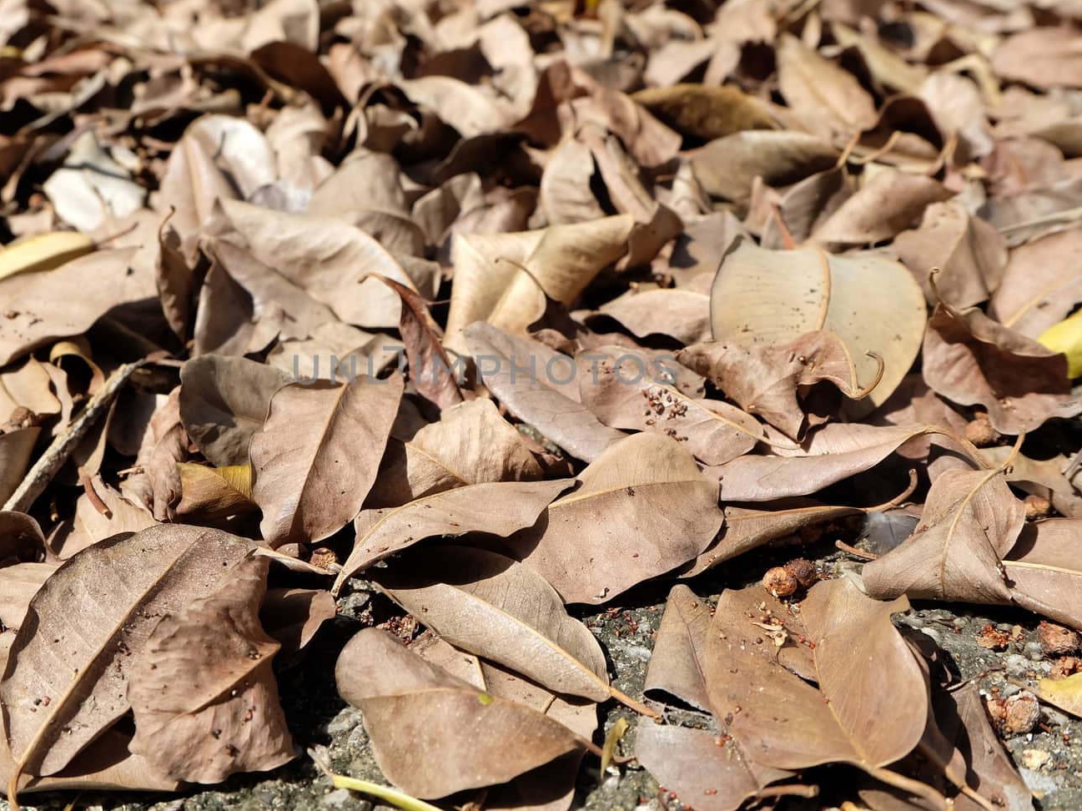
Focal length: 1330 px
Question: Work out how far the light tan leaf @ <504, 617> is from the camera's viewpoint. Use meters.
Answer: About 0.309 m

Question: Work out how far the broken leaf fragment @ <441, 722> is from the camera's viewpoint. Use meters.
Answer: About 0.291 m

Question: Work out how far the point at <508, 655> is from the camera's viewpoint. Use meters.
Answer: About 0.305 m

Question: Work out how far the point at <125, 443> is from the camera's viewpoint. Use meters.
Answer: About 0.371 m

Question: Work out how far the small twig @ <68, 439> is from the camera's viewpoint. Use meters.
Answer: About 0.360 m

